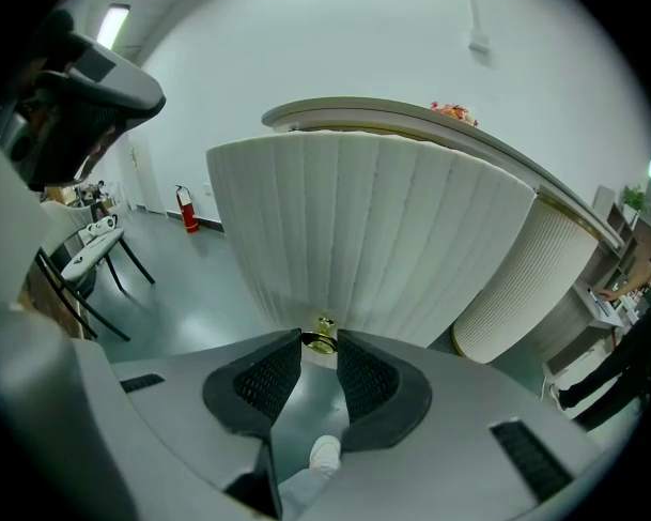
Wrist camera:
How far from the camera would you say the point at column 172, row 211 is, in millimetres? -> 1614 mm
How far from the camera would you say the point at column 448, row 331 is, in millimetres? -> 697 mm
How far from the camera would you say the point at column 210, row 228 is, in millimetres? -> 1444 mm
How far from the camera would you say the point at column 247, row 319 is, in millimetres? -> 743 mm
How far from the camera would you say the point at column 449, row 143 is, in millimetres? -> 169 mm
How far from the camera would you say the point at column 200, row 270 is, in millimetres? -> 977 mm
